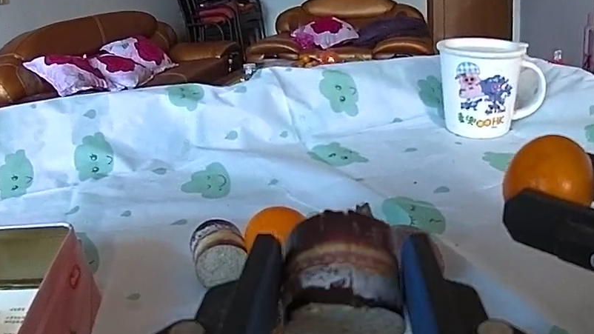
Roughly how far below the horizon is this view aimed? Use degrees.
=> 24°
